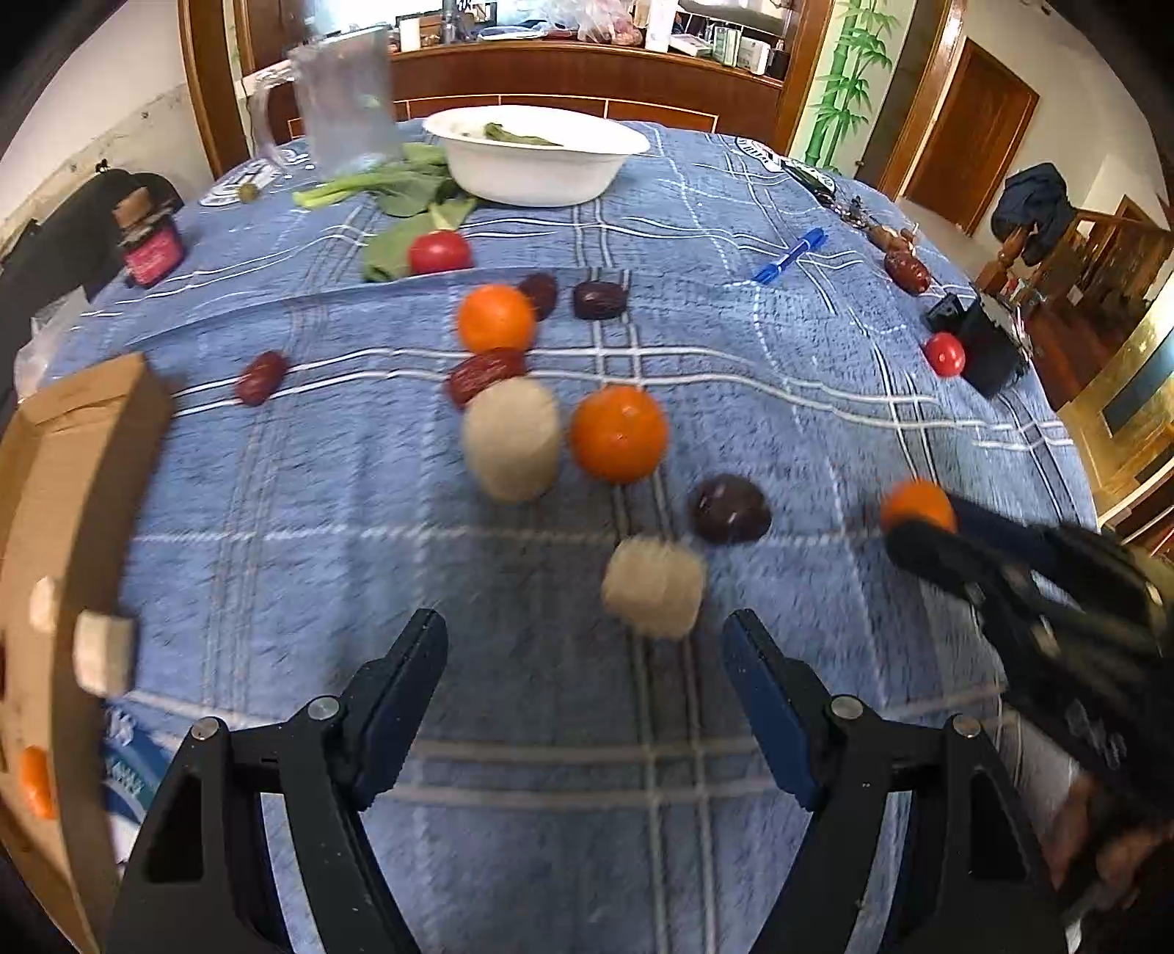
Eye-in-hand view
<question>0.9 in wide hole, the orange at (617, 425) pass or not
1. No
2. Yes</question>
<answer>1</answer>
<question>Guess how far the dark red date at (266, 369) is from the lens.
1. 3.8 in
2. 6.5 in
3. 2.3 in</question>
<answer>2</answer>
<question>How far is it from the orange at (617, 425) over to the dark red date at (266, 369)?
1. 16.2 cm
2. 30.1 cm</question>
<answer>1</answer>
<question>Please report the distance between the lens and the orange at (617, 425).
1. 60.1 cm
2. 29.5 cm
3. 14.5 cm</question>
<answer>3</answer>
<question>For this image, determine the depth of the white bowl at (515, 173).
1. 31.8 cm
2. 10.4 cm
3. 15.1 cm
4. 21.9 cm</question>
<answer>4</answer>
